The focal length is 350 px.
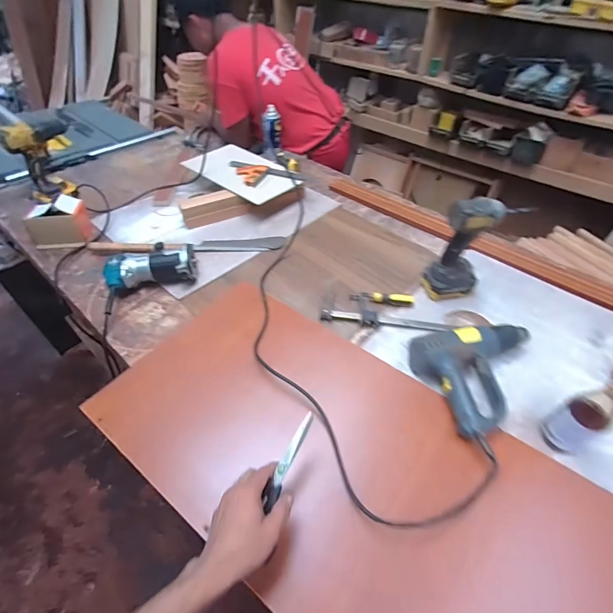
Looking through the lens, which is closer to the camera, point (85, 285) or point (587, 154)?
point (85, 285)

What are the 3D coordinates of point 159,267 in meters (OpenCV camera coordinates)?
(-0.348, -0.092, 0.822)

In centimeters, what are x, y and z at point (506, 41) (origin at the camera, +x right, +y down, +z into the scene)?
(91.6, -121.5, 158.6)

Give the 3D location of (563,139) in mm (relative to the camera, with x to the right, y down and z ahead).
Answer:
(1197, -775, 1612)

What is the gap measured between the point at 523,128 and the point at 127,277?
1863 millimetres

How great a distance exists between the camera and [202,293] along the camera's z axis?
0.845 m

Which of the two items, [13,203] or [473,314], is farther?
[13,203]

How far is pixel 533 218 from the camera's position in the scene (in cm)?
183.1

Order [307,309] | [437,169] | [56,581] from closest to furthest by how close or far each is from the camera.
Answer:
[307,309] → [56,581] → [437,169]

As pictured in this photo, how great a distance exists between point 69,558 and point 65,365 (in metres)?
0.807

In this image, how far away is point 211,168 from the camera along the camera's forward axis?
1.095 m

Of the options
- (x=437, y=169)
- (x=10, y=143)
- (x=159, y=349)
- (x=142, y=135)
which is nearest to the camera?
(x=159, y=349)

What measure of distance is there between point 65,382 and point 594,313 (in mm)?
2009

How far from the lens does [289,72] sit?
126.7 centimetres

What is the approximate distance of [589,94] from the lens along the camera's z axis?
147.2 centimetres

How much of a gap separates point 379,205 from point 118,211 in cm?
82.1

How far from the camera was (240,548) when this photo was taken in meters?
0.386

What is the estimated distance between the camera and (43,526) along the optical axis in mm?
1194

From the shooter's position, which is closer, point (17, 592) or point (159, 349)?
point (159, 349)

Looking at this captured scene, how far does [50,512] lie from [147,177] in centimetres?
122.8

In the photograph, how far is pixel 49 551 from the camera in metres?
1.168

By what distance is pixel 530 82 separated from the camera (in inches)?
59.65

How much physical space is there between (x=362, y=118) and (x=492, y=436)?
2.060 meters
